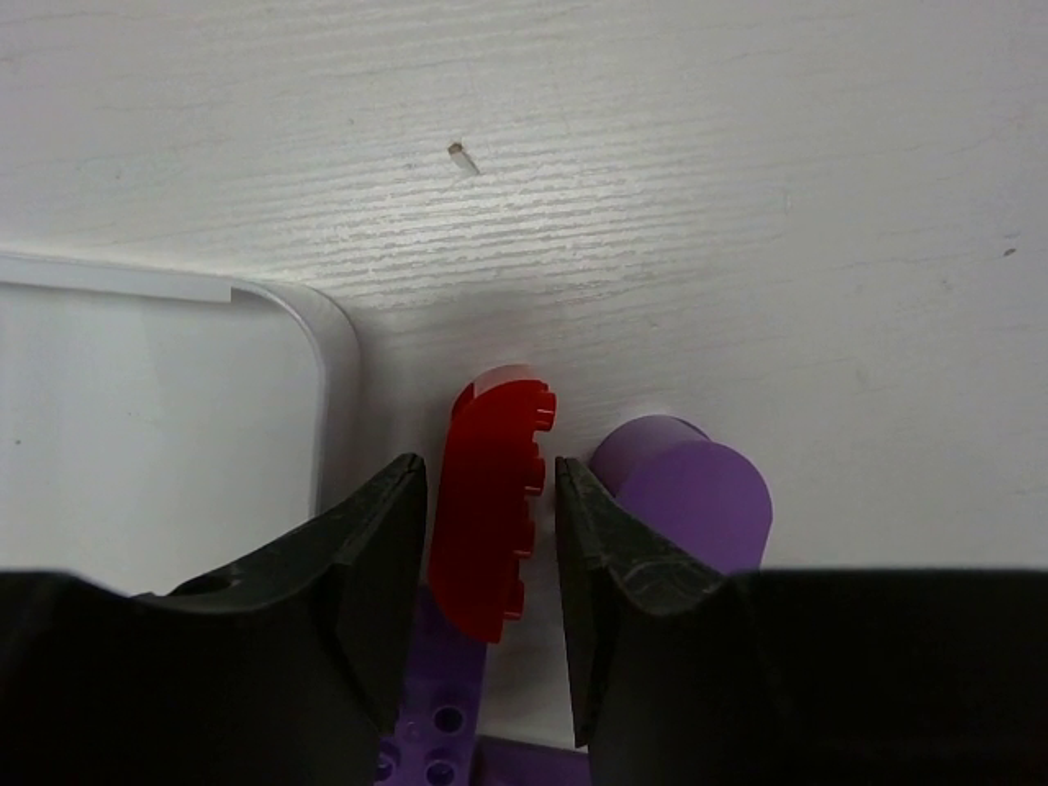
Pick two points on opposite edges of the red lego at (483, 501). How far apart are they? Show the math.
Physical span ≈ 2.0 cm
Edges: (439, 494), (528, 508)
Span in pixels = √((528 − 439)² + (508 − 494)²) = 90 px
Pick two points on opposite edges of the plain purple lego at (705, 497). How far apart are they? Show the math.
Physical span ≈ 4.5 cm
Edges: (611, 434), (767, 539)
Span in pixels = √((767 − 611)² + (539 − 434)²) = 188 px
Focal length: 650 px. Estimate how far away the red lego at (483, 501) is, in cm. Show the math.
Depth = focal length × physical span ÷ span in pixels = 650 × 2.0 ÷ 90 = 14.4 cm
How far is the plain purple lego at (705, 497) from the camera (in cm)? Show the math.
Depth = focal length × physical span ÷ span in pixels = 650 × 4.5 ÷ 188 = 15.6 cm
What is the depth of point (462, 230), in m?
0.165
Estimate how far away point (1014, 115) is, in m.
0.168
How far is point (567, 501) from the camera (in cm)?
11.4
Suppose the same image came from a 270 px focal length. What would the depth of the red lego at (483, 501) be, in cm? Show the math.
Depth = focal length × physical span ÷ span in pixels = 270 × 2.0 ÷ 90 = 6.0 cm
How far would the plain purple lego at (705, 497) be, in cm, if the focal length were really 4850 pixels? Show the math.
Depth = focal length × physical span ÷ span in pixels = 4850 × 4.5 ÷ 188 = 116.1 cm
